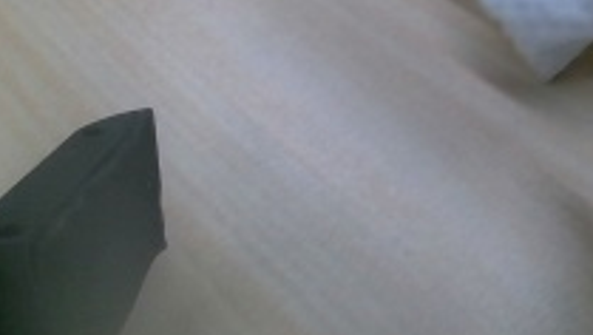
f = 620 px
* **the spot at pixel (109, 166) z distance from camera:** 7.8 cm
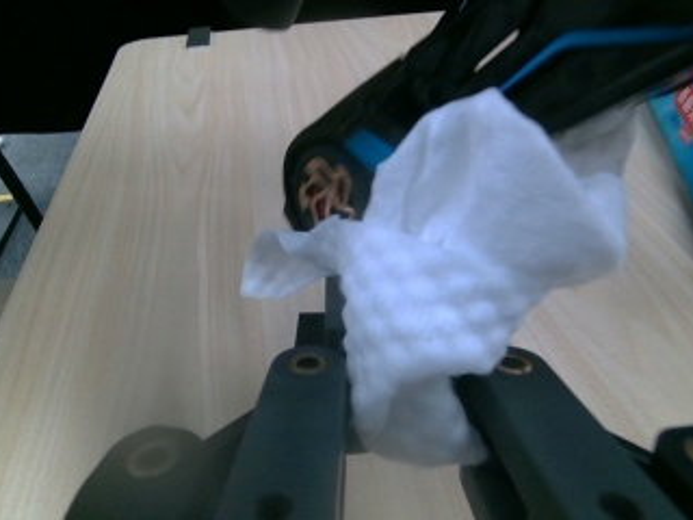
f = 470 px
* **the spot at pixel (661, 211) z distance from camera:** 23.4 cm
